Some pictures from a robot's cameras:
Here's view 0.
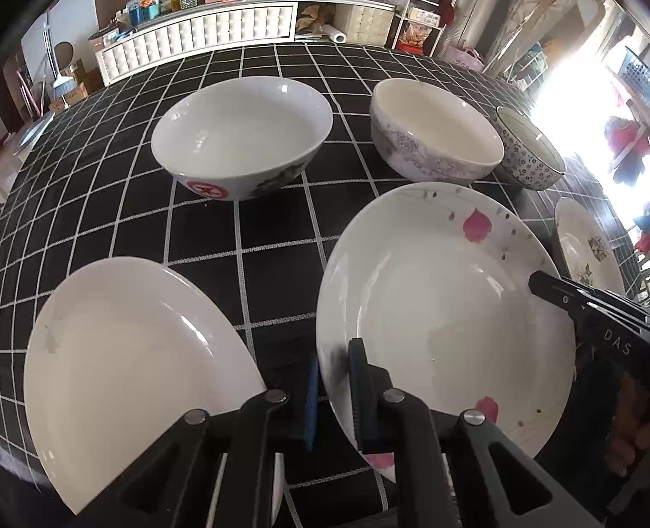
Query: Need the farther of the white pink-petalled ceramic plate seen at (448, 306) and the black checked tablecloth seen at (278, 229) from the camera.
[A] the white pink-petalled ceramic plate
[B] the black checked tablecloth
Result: B
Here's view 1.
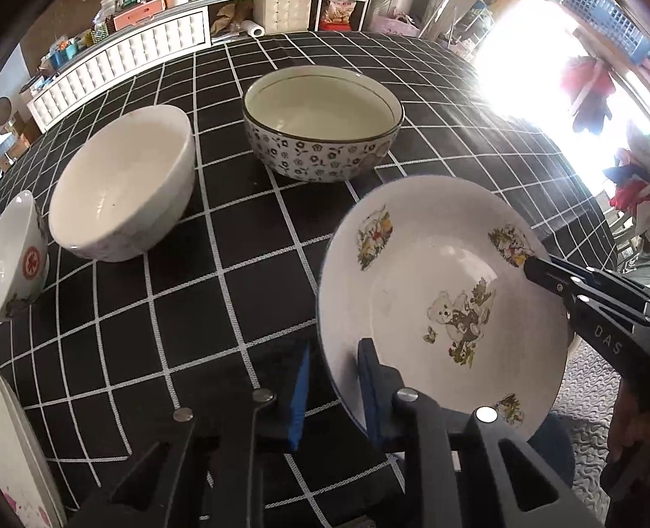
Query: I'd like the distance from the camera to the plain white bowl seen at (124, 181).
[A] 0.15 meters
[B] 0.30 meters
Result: A
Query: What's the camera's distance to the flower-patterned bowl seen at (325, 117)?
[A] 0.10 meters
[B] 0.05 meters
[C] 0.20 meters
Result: C
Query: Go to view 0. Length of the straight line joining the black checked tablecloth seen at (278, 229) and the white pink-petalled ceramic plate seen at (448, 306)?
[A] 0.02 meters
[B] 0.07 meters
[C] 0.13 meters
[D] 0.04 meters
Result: C
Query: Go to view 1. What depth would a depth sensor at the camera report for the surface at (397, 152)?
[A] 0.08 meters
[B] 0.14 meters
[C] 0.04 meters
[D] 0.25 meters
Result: D
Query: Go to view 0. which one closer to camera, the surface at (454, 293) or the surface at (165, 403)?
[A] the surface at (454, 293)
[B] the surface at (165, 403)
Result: B
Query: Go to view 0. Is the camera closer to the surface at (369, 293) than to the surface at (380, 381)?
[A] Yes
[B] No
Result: B
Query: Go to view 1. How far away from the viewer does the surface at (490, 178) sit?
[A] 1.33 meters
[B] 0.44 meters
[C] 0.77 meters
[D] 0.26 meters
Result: D
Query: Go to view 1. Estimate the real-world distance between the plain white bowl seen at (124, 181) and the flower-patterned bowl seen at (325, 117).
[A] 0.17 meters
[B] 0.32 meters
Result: A
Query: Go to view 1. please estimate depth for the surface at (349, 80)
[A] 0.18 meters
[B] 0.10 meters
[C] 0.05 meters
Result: A
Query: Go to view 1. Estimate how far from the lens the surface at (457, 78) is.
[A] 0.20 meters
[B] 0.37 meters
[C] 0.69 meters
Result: B
